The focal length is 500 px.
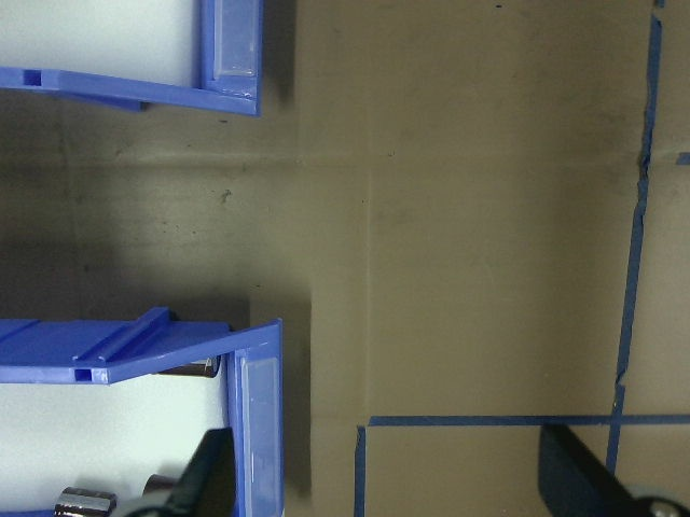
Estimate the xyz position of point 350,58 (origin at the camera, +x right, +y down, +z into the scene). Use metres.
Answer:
(0.001, -0.163, 0.407)

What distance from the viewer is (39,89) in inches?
11.08

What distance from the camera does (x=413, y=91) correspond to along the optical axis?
1.349 feet

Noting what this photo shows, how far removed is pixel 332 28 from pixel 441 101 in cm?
10.6

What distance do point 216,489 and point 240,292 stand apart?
32.2 centimetres

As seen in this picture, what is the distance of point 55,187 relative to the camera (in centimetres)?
42.4

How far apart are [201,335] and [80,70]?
22.8 centimetres

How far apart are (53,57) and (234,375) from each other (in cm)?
28.1

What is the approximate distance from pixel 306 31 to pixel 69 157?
225 millimetres

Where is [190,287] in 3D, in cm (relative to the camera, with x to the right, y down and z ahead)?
(-14.0, 2.6, 44.0)

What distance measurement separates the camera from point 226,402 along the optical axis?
1.423 feet

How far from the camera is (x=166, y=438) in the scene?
0.446m

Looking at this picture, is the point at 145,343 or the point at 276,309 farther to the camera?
the point at 276,309

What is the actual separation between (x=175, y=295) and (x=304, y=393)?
14.6 cm

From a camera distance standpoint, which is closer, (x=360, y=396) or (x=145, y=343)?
(x=145, y=343)

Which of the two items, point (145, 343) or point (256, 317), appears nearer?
point (145, 343)

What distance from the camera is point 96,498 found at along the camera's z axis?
1.469 feet

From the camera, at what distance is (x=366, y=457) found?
470mm

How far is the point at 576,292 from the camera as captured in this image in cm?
44.2

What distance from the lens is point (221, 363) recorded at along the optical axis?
0.425m

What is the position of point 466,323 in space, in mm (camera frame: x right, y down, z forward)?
(105, 59, 447)
